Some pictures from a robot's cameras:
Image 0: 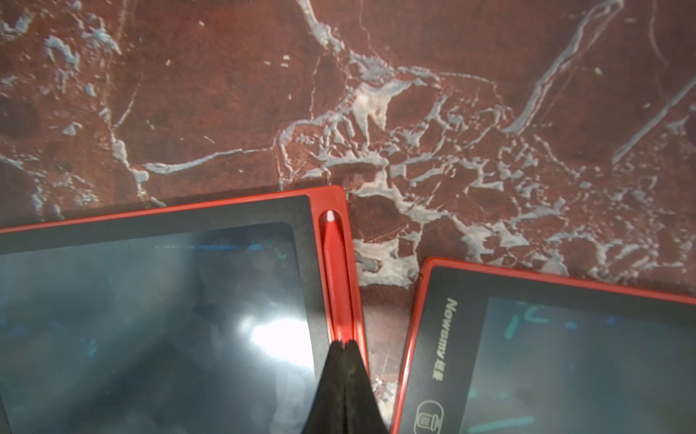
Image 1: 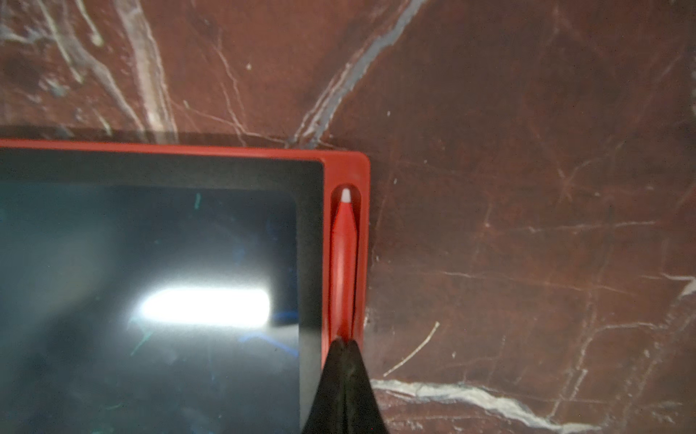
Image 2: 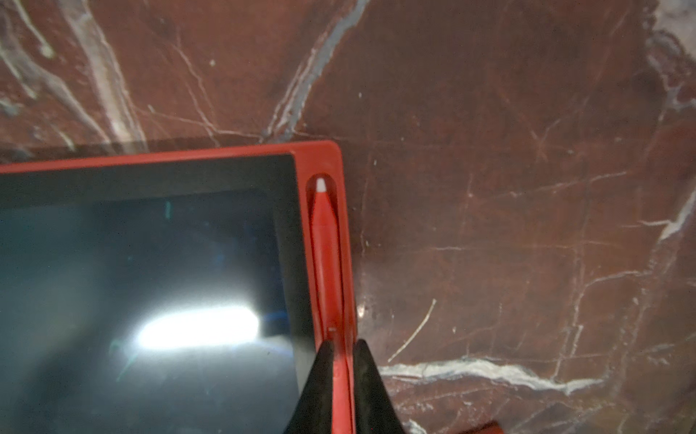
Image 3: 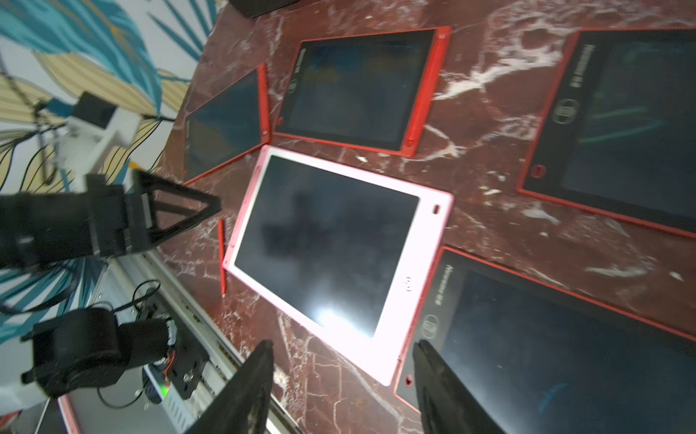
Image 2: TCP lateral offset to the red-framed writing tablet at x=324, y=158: Left: 0.6 centimetres.
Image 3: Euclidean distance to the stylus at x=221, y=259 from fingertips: 34.8 centimetres.
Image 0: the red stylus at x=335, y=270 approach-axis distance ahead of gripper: 2.2 centimetres.
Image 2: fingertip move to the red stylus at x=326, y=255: Left: 0.6 centimetres; up: 3.7 centimetres; forward: 0.9 centimetres.
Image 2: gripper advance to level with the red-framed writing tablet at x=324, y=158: 1.6 centimetres.
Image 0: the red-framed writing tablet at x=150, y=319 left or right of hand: Left.
